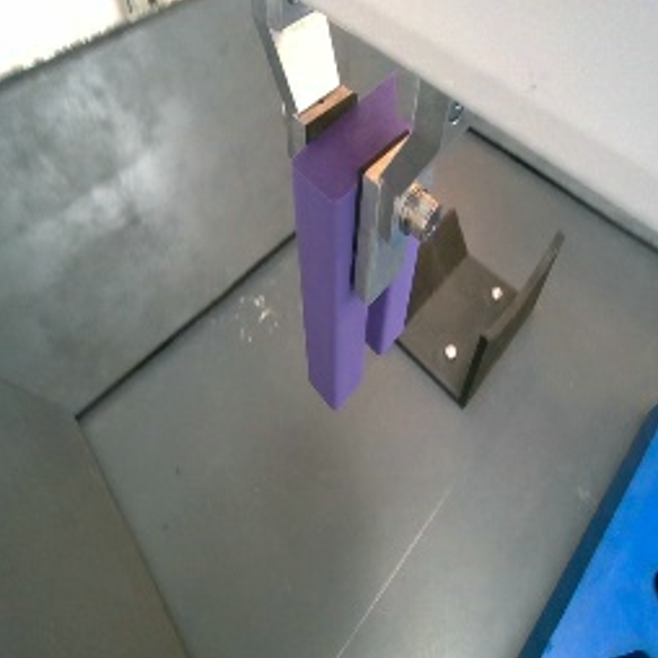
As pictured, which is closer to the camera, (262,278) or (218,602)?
(218,602)

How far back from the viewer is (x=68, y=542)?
0.26 m

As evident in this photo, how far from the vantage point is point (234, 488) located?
32.0 cm

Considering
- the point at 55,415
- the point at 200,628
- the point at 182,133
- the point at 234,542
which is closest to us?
the point at 200,628

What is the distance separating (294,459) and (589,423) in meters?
0.25

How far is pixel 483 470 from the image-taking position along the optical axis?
0.33 m

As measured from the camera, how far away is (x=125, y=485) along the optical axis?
32.1 cm

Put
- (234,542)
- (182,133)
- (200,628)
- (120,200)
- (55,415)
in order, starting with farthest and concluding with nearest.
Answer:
(182,133), (120,200), (55,415), (234,542), (200,628)

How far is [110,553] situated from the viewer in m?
0.27

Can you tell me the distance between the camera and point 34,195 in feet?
1.09

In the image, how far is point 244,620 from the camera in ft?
0.90

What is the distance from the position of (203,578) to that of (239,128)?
1.046 feet

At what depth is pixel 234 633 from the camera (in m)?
0.27

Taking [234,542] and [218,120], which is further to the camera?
[218,120]

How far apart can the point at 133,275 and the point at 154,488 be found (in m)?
0.14

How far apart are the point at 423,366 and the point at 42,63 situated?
1.267 feet

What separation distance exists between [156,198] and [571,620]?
0.40m

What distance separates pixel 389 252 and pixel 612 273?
0.40 metres

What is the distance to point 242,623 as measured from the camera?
0.28 metres

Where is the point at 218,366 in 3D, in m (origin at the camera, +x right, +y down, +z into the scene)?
(-0.102, 0.026, 0.374)

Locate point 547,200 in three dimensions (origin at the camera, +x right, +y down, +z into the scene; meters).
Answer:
(0.258, -0.114, 0.481)

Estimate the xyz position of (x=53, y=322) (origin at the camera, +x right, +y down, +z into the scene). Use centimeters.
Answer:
(-23.3, -0.4, 33.5)

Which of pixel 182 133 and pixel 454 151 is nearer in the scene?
pixel 182 133
